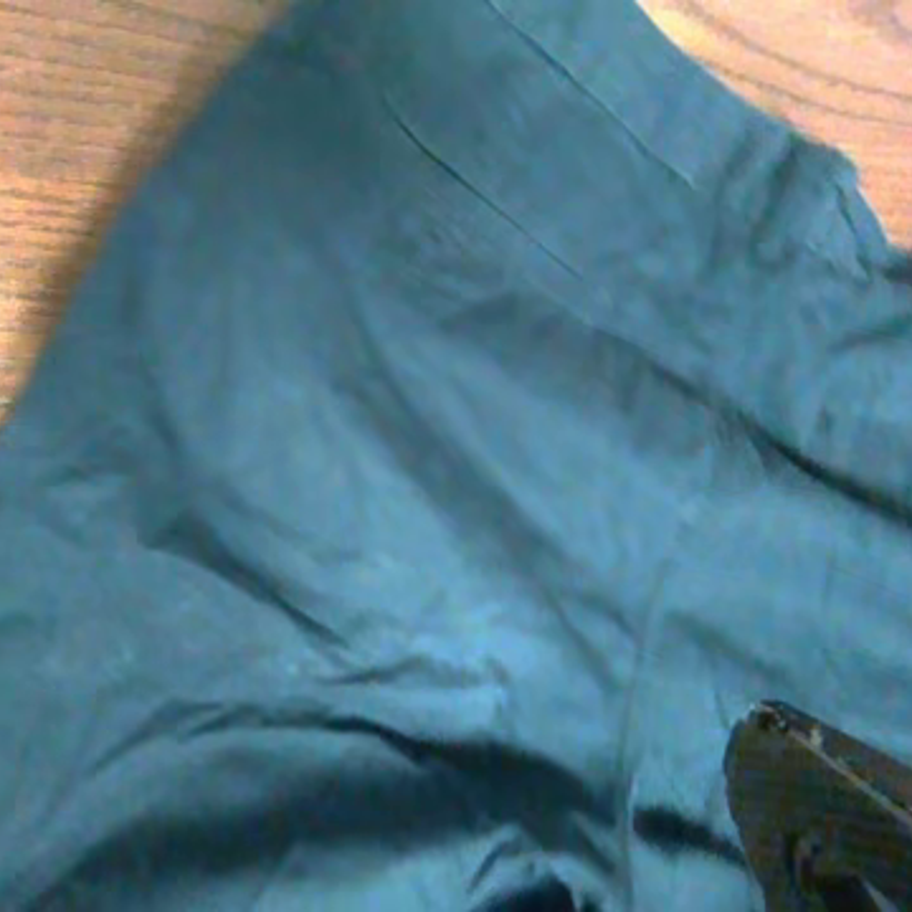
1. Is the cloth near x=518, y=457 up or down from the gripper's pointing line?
Down
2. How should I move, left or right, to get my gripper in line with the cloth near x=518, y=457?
Right
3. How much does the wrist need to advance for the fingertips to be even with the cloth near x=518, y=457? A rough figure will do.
20 centimeters
